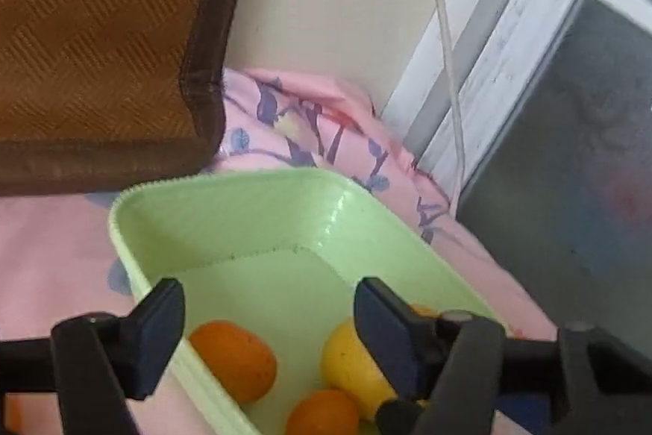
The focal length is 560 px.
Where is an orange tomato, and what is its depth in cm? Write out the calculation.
Location: (236, 357)
Edge pixels: (208, 322), (267, 392)
Size in the image = √((267 - 208)² + (392 - 322)²) = 92 px
True size ≈ 3.9 cm
Distance = focal length × true size / size in the image = 560 × 3.9 / 92 = 23.7 cm
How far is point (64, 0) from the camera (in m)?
0.333
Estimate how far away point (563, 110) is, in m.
0.478
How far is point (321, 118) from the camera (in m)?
0.517
